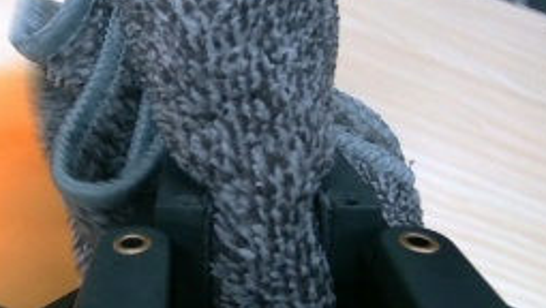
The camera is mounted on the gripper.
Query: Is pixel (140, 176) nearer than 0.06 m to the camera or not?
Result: no
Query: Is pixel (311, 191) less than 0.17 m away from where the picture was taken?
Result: yes
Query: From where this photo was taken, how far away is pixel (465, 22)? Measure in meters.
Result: 0.426 m
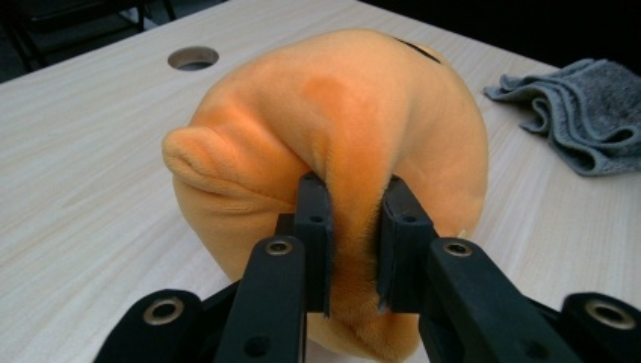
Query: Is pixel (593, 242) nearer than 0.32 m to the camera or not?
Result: yes
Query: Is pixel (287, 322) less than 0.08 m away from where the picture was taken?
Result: yes
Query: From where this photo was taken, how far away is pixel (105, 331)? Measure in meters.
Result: 0.158 m
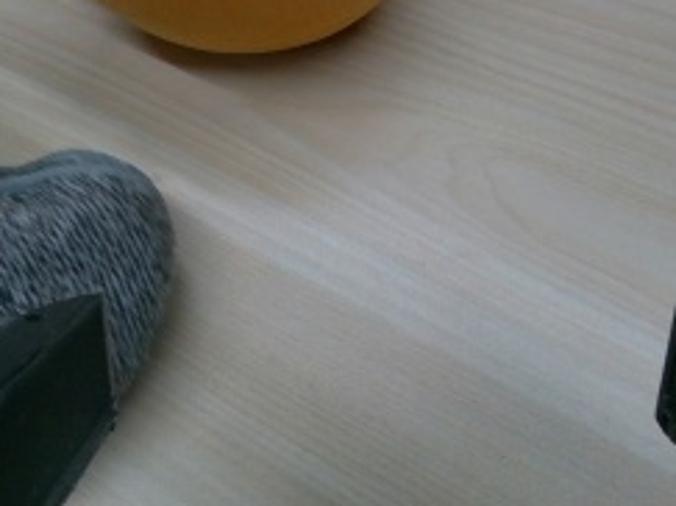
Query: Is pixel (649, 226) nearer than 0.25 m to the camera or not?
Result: yes
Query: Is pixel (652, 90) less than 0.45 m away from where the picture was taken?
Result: yes
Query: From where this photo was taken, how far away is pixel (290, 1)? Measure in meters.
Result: 0.197 m
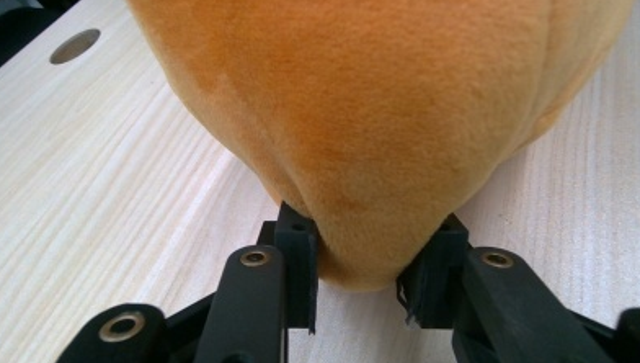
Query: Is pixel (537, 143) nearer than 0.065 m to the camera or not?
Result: no
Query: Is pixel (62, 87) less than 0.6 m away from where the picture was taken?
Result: yes
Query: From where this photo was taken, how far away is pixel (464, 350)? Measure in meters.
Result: 0.069 m
